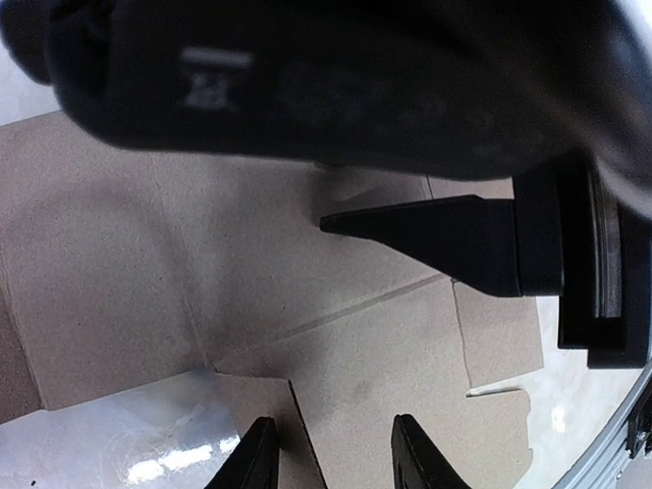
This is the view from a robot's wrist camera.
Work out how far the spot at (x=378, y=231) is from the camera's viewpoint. 9.8cm.
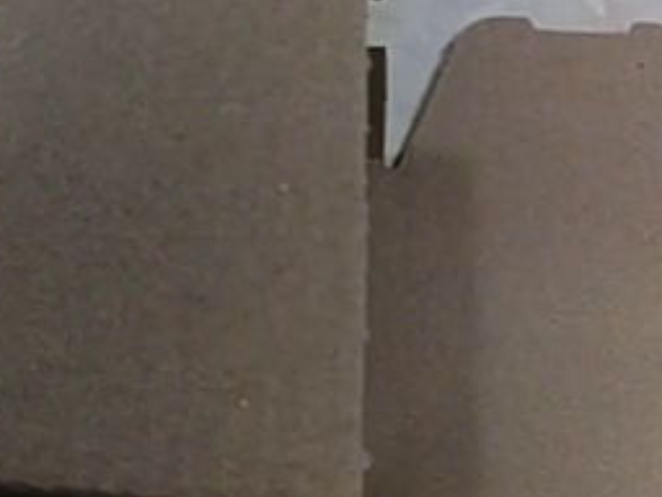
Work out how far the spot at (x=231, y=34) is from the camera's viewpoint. 11.6cm.
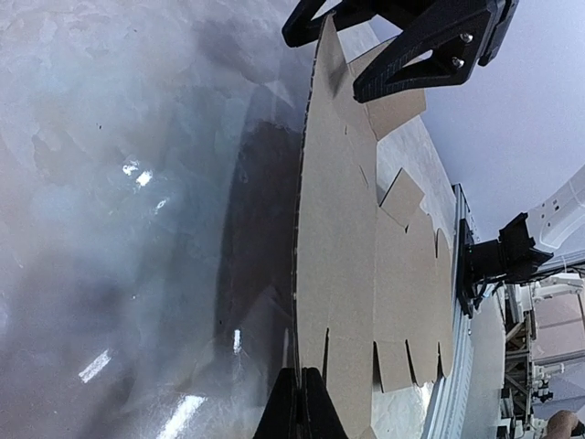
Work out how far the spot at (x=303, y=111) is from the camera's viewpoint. 22.8cm.
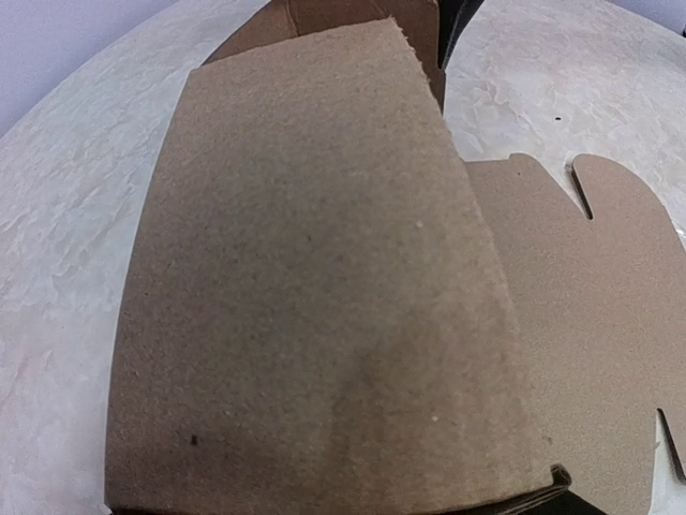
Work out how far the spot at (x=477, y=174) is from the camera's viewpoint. 19.4cm.
